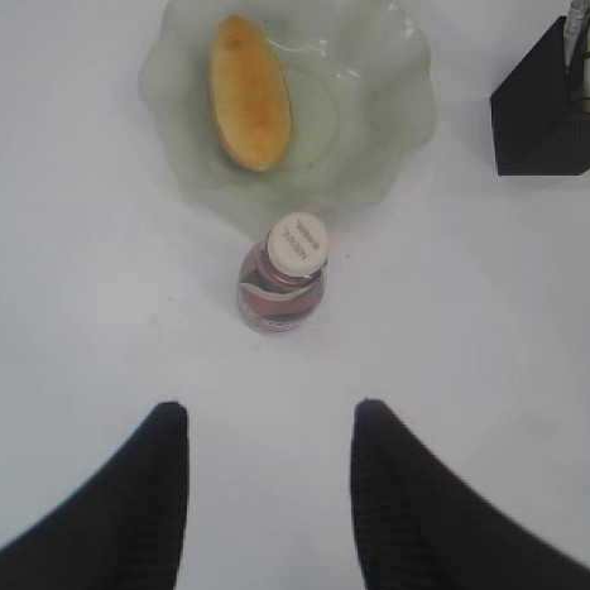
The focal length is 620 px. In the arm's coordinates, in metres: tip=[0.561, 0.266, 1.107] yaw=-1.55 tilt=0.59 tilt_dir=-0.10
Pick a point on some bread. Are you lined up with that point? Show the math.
Bread: at (246, 76)
Spot straight below the gripper: (226, 428)
Gap right in the picture ≈ 0.007 m
Gap up in the picture ≈ 0.246 m
Picture right, in the arm's axes = (cos(yaw), sin(yaw)) = (cos(-1.55), sin(-1.55)) = (0.021, -1.000)
Picture up, in the arm's axes = (-sin(yaw), cos(yaw)) = (1.000, 0.021)
Move = gap right × picture right + gap up × picture up = 0.007 × (0.021, -1.000) + 0.246 × (1.000, 0.021) = (0.246, -0.002) m
Goal = tip + move = (0.561, 0.266) + (0.246, -0.002) = (0.807, 0.264) m
Length of the move = √(0.246² + (-0.002)²) = 0.246 m
Lined up (within 0.02 m)? 0.246 ≥ 0.02, so no
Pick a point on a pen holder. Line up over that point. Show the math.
Pen holder: at (546, 135)
Spot straight below the gripper: (226, 428)
Gap right in the picture ≈ 0.220 m
Gap up in the picture ≈ 0.205 m
Picture right, in the arm's axes = (cos(yaw), sin(yaw)) = (cos(-1.55), sin(-1.55)) = (0.021, -1.000)
Picture up, in the arm's axes = (-sin(yaw), cos(yaw)) = (1.000, 0.021)
Move = gap right × picture right + gap up × picture up = 0.220 × (0.021, -1.000) + 0.205 × (1.000, 0.021) = (0.210, -0.216) m
Goal = tip + move = (0.561, 0.266) + (0.210, -0.216) = (0.771, 0.050) m
Length of the move = √(0.210² + (-0.216)²) = 0.301 m
Already lined up (within 0.02 m)? 0.301 ≥ 0.02, so no
